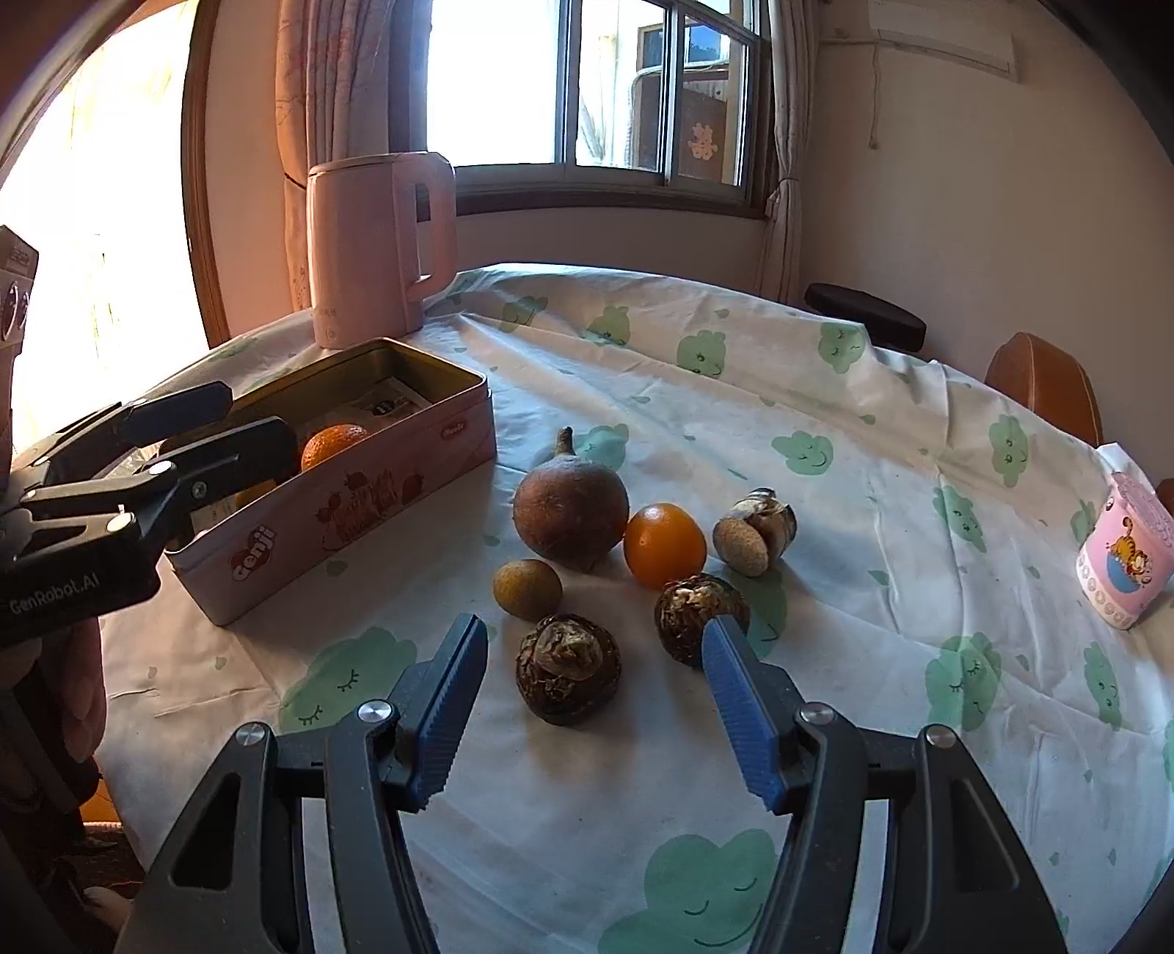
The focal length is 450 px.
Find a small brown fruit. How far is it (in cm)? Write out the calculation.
Position in the image: (527, 588)
Edge pixels: (498, 604), (558, 575)
Size in pixels = √((558 - 498)² + (604 - 575)²) = 67 px
Real size ≈ 2.6 cm
Distance = focal length × real size / size in pixels = 450 × 2.6 / 67 = 17.5 cm
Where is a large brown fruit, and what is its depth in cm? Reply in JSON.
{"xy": [571, 507], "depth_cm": 17.5}
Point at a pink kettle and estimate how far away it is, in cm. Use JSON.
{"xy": [378, 243], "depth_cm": 37.0}
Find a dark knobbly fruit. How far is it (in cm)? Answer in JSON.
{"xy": [569, 670], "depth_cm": 13.9}
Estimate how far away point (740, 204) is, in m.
1.715
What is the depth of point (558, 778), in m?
0.128
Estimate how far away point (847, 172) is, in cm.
157.9
